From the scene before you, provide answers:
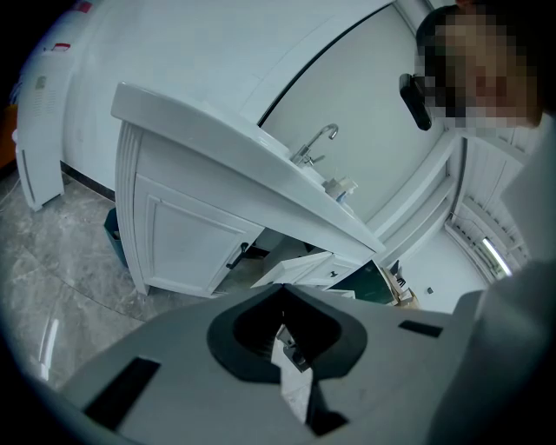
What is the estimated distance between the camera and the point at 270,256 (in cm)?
75.8

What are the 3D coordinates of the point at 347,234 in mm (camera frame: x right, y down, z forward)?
(202, 43, 369)

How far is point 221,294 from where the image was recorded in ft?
1.694

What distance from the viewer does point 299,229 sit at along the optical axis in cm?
33.0

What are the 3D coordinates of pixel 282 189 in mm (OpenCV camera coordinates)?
(3, -50, 216)

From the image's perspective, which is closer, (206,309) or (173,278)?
(206,309)

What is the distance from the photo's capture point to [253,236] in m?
0.319

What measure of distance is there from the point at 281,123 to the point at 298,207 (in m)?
0.658

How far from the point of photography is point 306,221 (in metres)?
0.315

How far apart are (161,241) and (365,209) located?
1.639 m

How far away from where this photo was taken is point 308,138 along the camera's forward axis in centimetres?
75.0

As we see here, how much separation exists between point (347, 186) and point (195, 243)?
85.7 cm

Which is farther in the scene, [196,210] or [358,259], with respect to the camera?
[358,259]

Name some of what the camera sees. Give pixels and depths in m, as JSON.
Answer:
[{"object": "sink counter", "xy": [208, 117], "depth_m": 0.121}, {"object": "faucet", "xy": [307, 149], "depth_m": 0.595}]

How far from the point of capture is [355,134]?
0.773 metres

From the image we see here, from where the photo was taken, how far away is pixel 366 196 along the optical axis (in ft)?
3.919

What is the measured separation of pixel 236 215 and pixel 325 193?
7.34 inches
